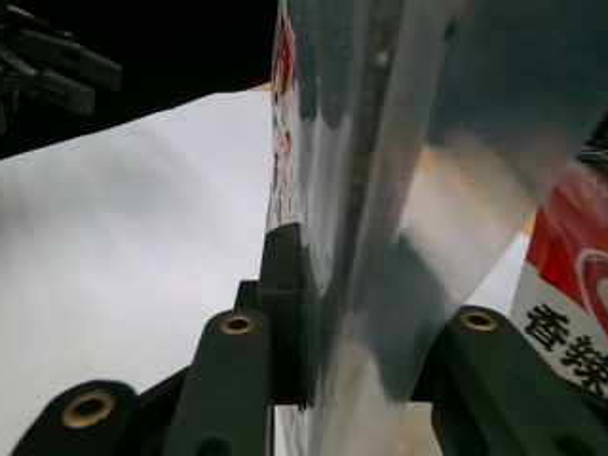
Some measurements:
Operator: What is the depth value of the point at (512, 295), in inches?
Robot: 15.4 inches
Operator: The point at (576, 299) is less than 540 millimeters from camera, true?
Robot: Yep
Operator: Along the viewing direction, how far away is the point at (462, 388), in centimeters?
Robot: 6.6 centimeters
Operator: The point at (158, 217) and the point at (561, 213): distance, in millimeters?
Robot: 382 millimeters
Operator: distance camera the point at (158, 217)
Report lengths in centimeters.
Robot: 45.9 centimeters
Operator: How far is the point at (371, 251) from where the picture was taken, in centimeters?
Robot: 5.9 centimeters
